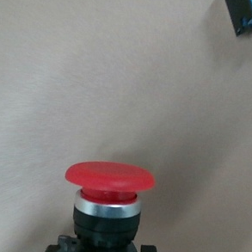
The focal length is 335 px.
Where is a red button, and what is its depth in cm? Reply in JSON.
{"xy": [108, 178], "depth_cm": 13.6}
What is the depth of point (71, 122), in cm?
20.0
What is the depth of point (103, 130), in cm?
20.2
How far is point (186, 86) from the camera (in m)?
0.208
